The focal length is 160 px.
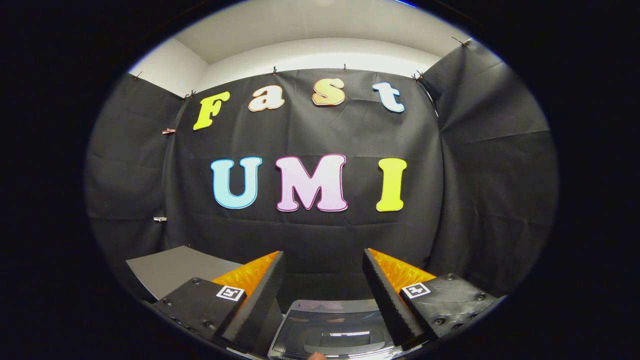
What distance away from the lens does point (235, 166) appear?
0.825 meters

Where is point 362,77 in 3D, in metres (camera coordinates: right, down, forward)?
(0.267, -0.855, 0.851)

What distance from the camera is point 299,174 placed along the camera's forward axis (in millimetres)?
814

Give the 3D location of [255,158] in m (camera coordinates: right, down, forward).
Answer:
(-0.368, -0.174, 0.825)

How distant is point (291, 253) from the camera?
0.779 m

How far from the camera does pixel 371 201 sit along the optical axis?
31.14 inches

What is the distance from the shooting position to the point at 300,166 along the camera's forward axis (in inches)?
32.12

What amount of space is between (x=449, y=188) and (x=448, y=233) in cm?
29.5

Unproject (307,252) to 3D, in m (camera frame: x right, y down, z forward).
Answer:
(-0.081, 0.388, 0.775)

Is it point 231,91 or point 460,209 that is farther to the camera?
point 231,91

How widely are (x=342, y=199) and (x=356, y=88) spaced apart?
2.598 feet

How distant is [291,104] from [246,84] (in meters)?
0.467

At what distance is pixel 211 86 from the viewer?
89.6 centimetres

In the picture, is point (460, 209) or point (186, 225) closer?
point (460, 209)

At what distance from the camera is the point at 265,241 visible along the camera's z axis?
791 millimetres

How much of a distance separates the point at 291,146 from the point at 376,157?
1.472 feet

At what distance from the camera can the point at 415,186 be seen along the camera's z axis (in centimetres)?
78.7

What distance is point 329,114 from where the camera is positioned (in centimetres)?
83.2

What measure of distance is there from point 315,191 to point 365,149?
0.358 metres

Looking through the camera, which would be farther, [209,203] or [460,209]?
[209,203]

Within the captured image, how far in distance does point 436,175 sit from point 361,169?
1.523ft
